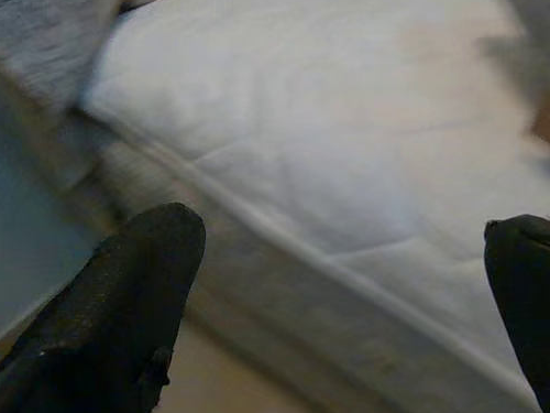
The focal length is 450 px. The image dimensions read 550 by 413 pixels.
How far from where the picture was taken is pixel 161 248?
3.16 inches

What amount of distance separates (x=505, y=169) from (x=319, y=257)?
0.569 feet

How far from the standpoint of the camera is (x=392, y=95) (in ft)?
1.44

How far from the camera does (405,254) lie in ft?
1.17

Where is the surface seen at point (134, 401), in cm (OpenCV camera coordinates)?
(-2.1, 3.0, 7.1)

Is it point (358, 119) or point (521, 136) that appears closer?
point (521, 136)

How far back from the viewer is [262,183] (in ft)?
1.43

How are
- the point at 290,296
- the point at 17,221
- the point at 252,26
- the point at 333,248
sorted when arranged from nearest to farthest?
the point at 333,248
the point at 290,296
the point at 252,26
the point at 17,221

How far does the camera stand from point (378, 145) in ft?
1.31

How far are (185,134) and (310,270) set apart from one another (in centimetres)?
21.0

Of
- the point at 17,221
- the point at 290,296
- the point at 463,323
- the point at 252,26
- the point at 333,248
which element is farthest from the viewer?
the point at 17,221

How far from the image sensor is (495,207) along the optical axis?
332mm

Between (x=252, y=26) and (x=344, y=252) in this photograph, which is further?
(x=252, y=26)

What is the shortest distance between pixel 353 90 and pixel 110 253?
41.5 cm

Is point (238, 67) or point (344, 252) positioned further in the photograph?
point (238, 67)

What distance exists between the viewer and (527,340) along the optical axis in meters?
0.08

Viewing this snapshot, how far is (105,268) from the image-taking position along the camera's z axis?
72 millimetres

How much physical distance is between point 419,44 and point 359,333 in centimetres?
31.9

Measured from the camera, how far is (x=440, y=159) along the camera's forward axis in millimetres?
370

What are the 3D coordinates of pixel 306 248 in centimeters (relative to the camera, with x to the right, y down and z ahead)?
(2.9, 3.8, 41.4)

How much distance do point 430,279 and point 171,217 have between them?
0.970 ft

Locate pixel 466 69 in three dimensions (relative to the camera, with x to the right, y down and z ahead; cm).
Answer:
(19.1, -13.6, 43.0)

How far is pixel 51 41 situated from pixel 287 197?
367 mm
